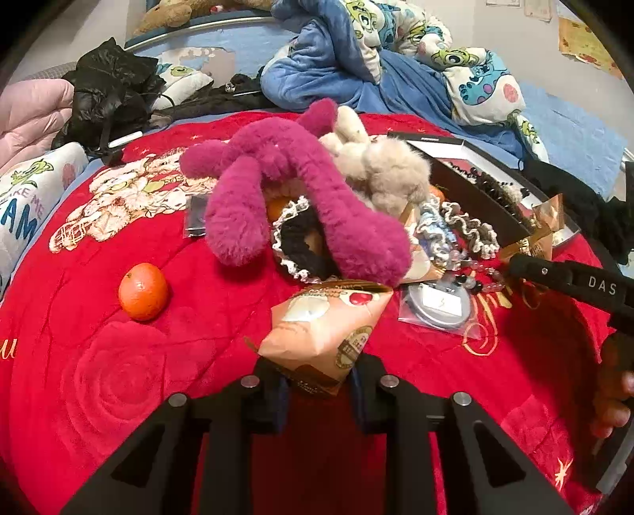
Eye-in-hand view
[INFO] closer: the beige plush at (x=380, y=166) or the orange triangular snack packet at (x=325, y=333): the orange triangular snack packet
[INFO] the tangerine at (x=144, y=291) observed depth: 4.9in
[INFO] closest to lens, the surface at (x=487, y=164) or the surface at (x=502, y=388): the surface at (x=502, y=388)
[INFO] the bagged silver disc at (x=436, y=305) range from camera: 6.0in
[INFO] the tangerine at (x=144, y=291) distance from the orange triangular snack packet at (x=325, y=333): 4.8in
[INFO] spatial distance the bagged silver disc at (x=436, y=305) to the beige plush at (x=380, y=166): 4.2in
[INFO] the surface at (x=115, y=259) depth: 6.3in
